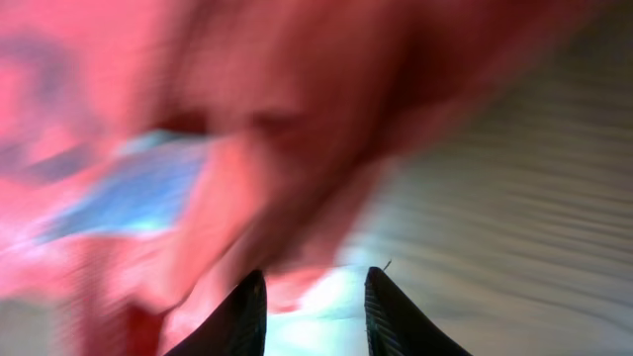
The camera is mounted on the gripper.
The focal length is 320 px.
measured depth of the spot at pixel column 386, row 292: 7.7 centimetres
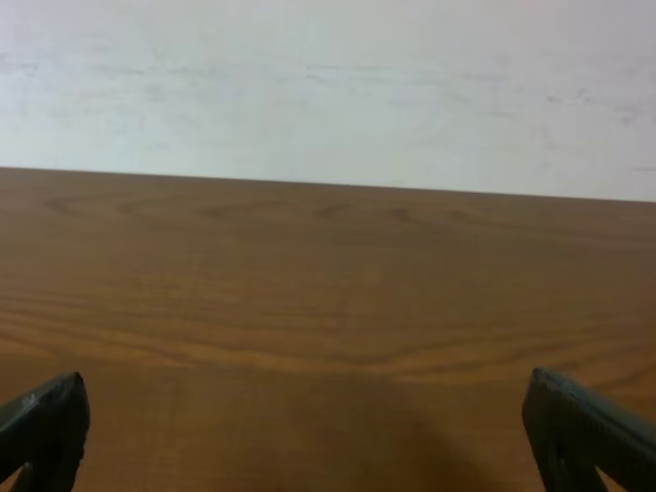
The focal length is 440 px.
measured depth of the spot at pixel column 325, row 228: 50.0 centimetres
